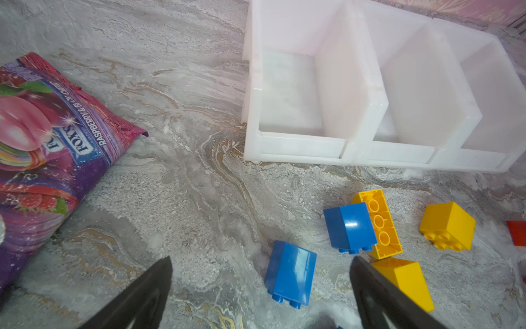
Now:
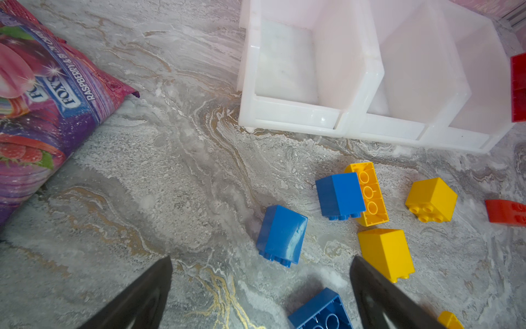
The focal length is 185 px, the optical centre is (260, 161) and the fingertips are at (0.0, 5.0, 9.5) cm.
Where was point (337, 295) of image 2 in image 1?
out of view
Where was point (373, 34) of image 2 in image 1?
[375, 63]
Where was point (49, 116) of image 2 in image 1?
[64, 165]
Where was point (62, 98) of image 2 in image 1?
[76, 146]
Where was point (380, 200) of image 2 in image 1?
[392, 229]
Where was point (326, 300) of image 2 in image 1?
out of view
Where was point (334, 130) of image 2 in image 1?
[340, 160]
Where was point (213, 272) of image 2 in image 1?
[221, 313]
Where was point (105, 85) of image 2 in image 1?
[116, 129]
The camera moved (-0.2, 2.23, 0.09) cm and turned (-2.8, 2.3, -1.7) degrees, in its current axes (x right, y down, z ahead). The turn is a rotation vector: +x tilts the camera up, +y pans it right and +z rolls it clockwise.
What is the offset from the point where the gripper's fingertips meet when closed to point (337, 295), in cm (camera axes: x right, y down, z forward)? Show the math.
In image 1: out of view, so can't triangulate
Depth by eye ≈ 16.8 cm
Right of the camera ≈ 7.0 cm
Down from the camera ≈ 11.4 cm
From the fingertips = (right, down, depth) − fingertips = (7.0, 11.4, 16.8) − (0.0, 5.0, 9.5) = (7.0, 6.4, 7.3) cm
Between the fingers? no
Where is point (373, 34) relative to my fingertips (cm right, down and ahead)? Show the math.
In image 1: (375, 63)
Lens distortion: small
With the camera's turn undone = (375, 63) rotated by (2.8, -2.3, 1.7) degrees = (371, 57)
Parallax in y = 57 − 34 = 23 px
Pixels from centre = 57 − 161 = -104 px
Depth = (focal length × move down − pixels from centre × move ahead) ÷ parallax = (185 × 2.23 − (-104) × 0.09) ÷ 23 = (412.55 − (-9.36)) ÷ 23 = 421.91 ÷ 23 = 18.3 cm
Right of the camera ≈ 11.2 cm
Down from the camera ≈ -11.8 cm
From the fingertips = (right, down, depth) − fingertips = (11.2, -11.8, 18.3) − (0.0, 5.0, 9.5) = (11.2, -16.8, 8.8) cm
Between the fingers? no
